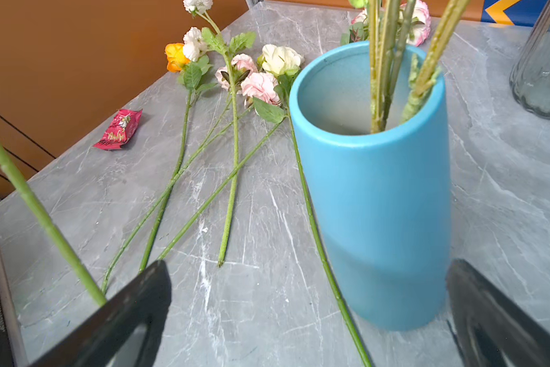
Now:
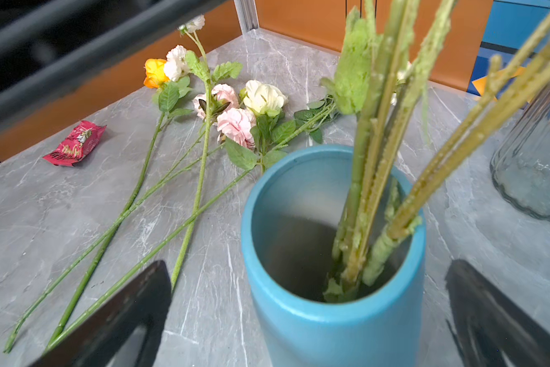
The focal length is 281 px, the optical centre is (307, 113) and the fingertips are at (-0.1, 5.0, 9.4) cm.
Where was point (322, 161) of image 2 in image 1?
[348, 60]
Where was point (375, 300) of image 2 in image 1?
[405, 126]
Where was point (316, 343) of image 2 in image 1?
[361, 171]
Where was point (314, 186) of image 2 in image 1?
[344, 87]
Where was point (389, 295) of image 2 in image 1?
[417, 122]
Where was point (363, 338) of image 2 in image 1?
[399, 163]
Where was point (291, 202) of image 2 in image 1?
[326, 105]
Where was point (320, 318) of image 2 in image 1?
[361, 144]
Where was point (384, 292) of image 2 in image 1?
[412, 121]
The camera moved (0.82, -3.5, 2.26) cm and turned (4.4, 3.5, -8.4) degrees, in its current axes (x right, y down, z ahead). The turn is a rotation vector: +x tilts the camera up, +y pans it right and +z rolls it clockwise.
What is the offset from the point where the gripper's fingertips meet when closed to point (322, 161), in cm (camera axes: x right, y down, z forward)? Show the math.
Same point in image 1: (348, 60)
Lens distortion: small, but non-square pixels can throw off triangulation
Estimated depth ≈ 13.7 cm
Right of the camera = (x - centre x) × depth / focal length = (322 - 307) × 13.7 / 281 = 0.7 cm
Down from the camera = (y - centre y) × depth / focal length = (161 - 113) × 13.7 / 281 = 2.3 cm
From the fingertips = (right, down, depth) - fingertips = (0.7, 2.3, 13.7) - (-0.1, 5.0, 9.4) = (0.8, -2.7, 4.3) cm
Between the fingers? no
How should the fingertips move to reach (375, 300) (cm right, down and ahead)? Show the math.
Same point in image 1: (405, 126)
Lens distortion: small, but non-square pixels can throw off triangulation
Estimated depth ≈ 8.5 cm
Right of the camera ≈ 2.1 cm
Down from the camera ≈ 5.3 cm
From the fingertips = (right, down, depth) - fingertips = (2.1, 5.3, 8.5) - (-0.1, 5.0, 9.4) = (2.2, 0.3, -0.9) cm
Between the fingers? maybe
